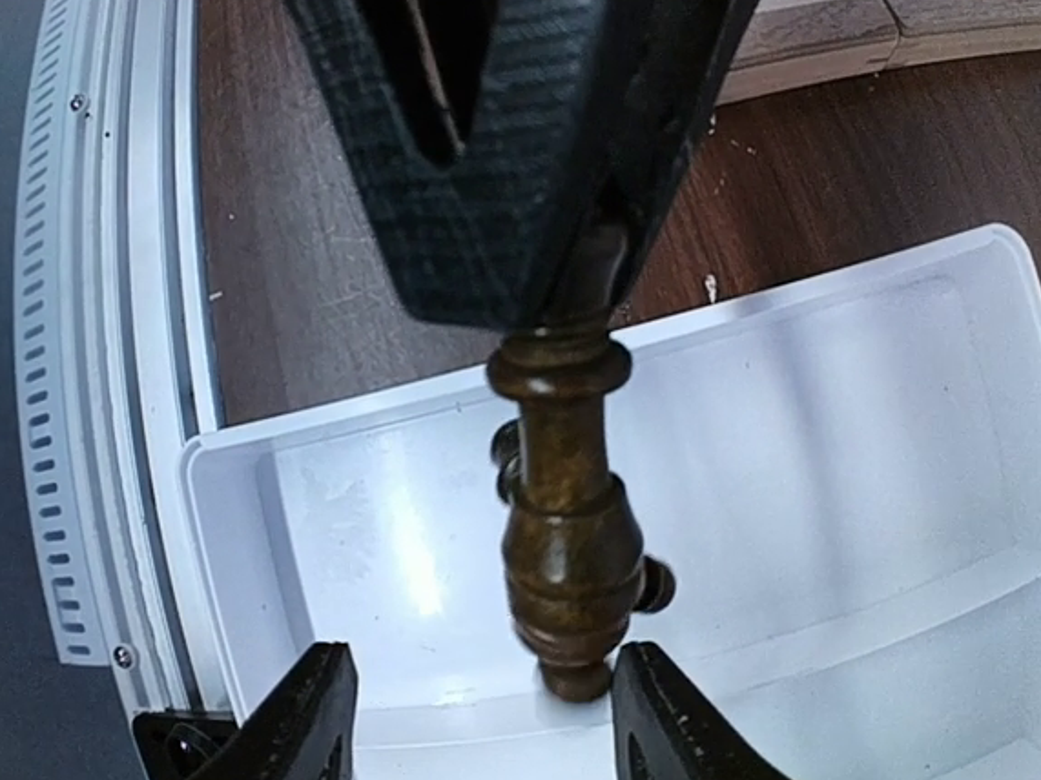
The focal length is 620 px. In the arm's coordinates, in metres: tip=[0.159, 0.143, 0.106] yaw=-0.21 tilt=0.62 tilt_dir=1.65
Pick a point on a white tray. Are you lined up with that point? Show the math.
White tray: pixel (832, 438)
Going straight down, the gripper lands at: (545, 571)
Gap right in the picture ≈ 0.093 m
Gap up in the picture ≈ 0.037 m
Picture right, in the arm's axes = (cos(yaw), sin(yaw)) = (cos(-0.21), sin(-0.21)) = (0.978, -0.208)
Picture up, in the arm's axes = (-sin(yaw), cos(yaw)) = (0.208, 0.978)
Move = gap right × picture right + gap up × picture up = 0.093 × (0.978, -0.208) + 0.037 × (0.208, 0.978) = (0.099, 0.017) m
Target = tip + move = (0.159, 0.143) + (0.099, 0.017) = (0.258, 0.160) m
Distance to move = √(0.099² + 0.017²) = 0.100 m
Lined up (within 0.02 m)? 0.100 ≥ 0.02, so no
